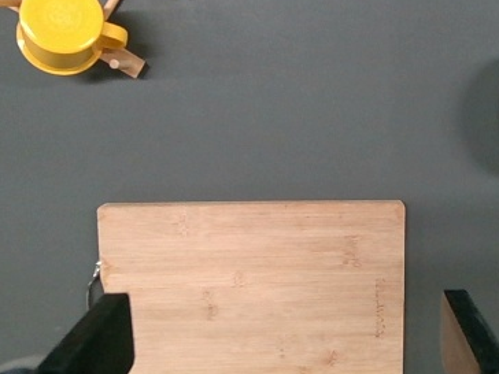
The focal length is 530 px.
the yellow cup approach depth from the jaw tips - 306 millimeters
TCP advance needed to reach the wooden cutting board at 268,303 - 407 millimeters
the wooden cutting board at 268,303 horizontal side vs hand - left
the yellow cup left-right relation to gripper - left
